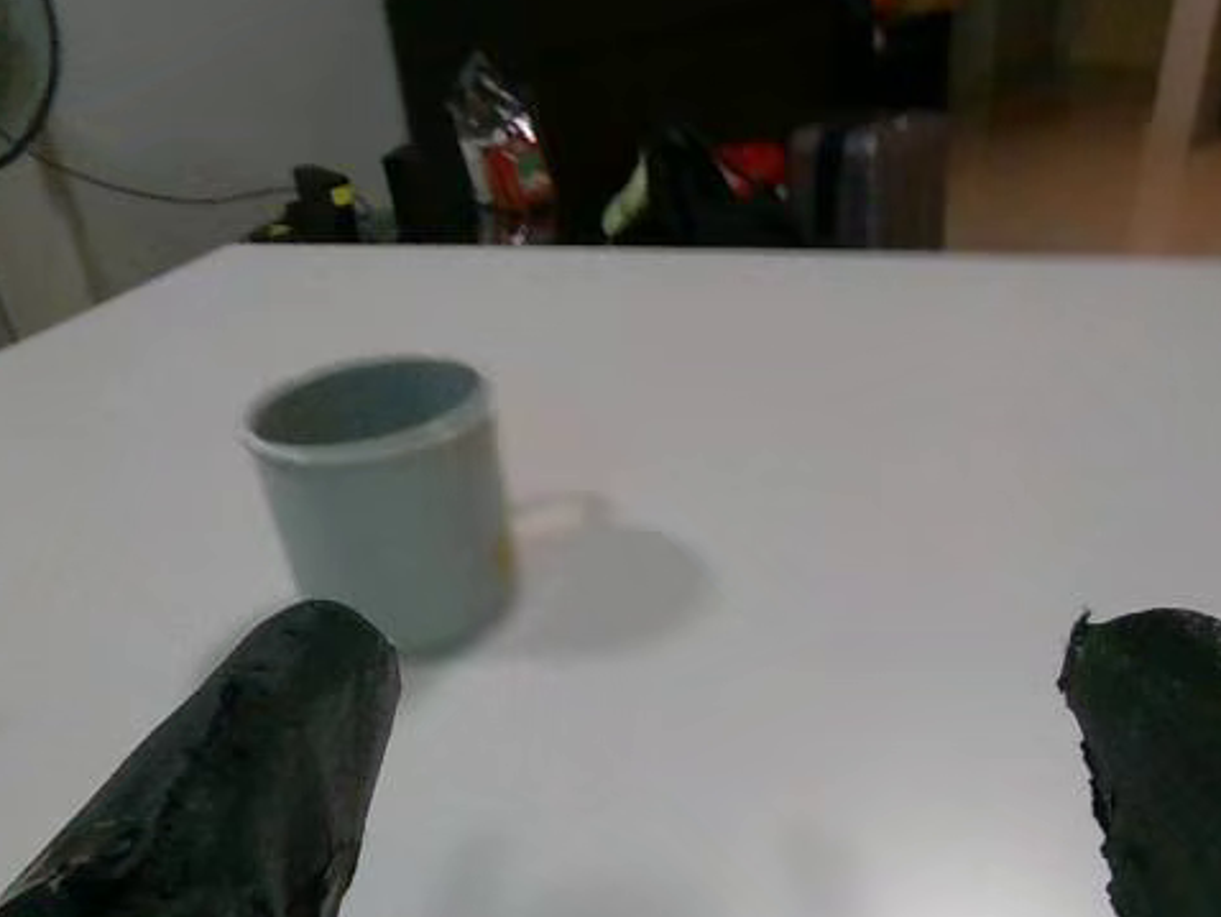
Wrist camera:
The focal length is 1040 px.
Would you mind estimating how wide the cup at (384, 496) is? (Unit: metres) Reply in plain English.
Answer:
About 0.076 m, judging by the image.
